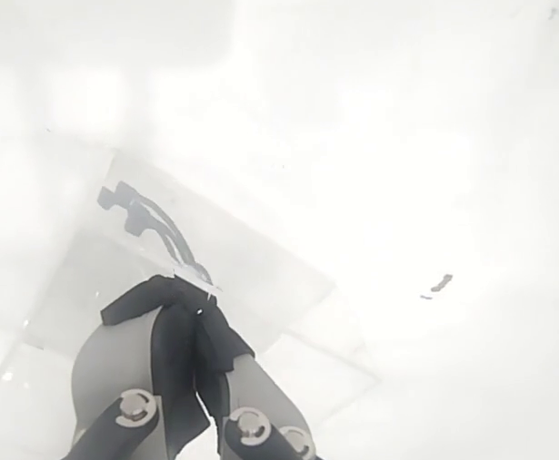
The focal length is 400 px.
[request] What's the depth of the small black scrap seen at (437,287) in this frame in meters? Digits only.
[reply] 0.161
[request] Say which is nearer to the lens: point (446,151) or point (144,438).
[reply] point (144,438)
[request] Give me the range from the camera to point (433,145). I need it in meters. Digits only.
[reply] 0.134
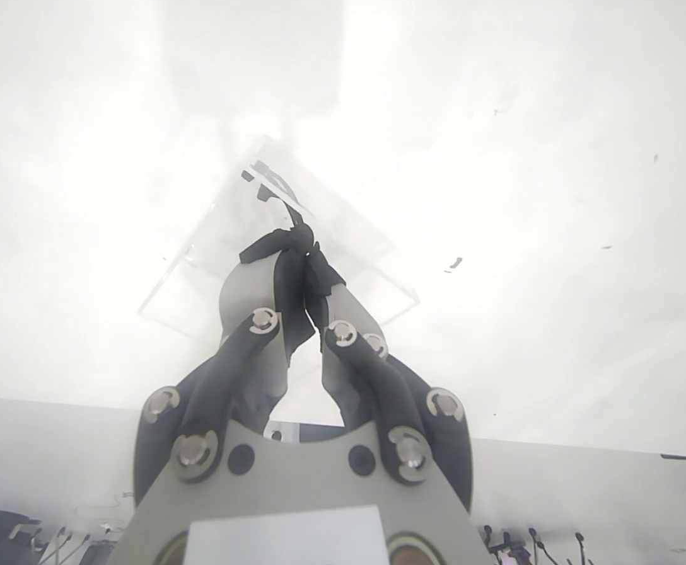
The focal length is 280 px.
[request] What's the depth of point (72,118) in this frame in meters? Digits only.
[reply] 0.103
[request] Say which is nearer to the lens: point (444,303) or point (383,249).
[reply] point (383,249)
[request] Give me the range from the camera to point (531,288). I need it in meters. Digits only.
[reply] 0.189
